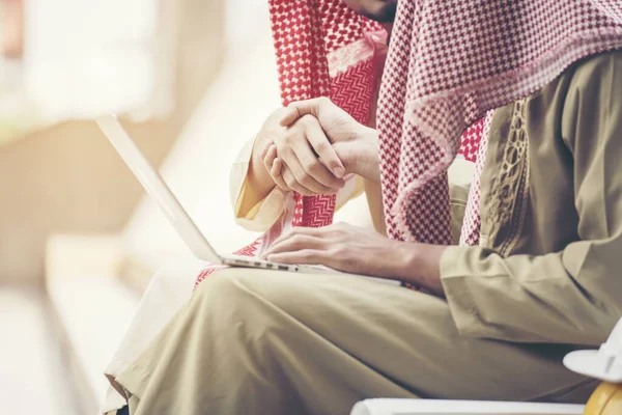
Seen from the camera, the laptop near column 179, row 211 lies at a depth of 155 cm.
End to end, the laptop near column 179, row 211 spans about 34 cm.
